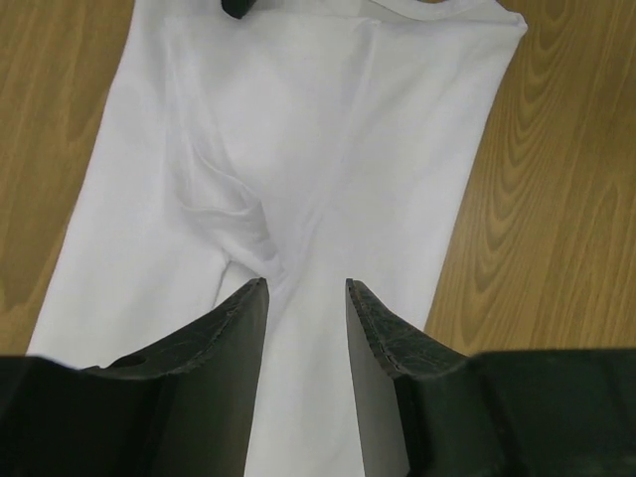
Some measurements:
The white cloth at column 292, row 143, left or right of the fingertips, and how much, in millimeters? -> 12mm left
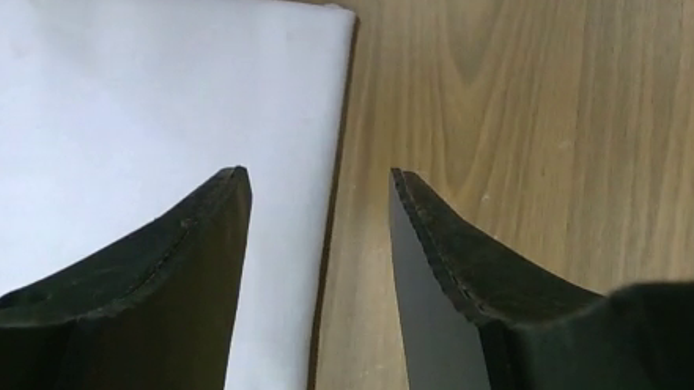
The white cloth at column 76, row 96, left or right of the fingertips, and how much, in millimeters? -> 107mm left
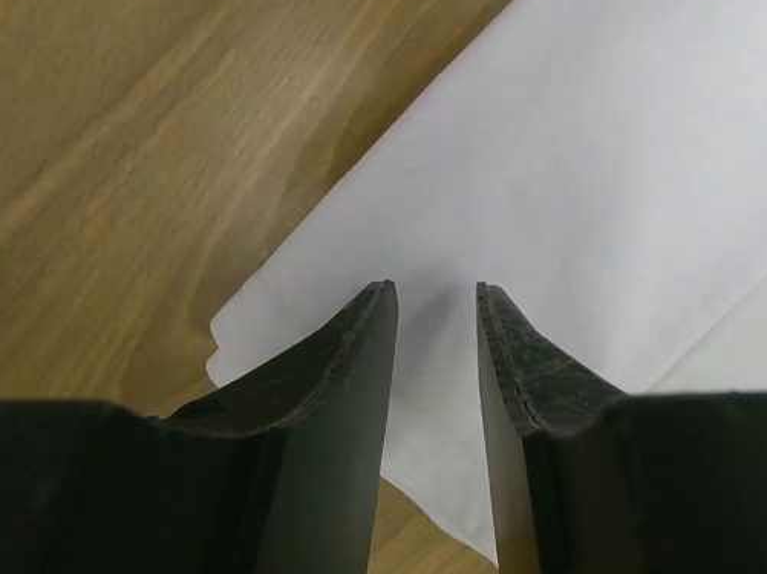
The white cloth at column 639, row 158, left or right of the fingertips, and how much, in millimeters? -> 55mm right
